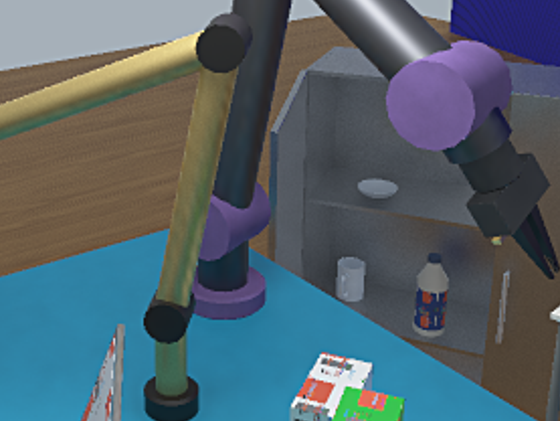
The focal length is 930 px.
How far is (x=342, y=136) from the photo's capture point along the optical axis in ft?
7.623

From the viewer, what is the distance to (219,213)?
4.458 ft

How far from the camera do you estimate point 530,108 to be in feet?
6.278

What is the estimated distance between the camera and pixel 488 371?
216.6 centimetres

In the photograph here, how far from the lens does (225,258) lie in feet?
4.646

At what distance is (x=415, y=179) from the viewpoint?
7.533ft
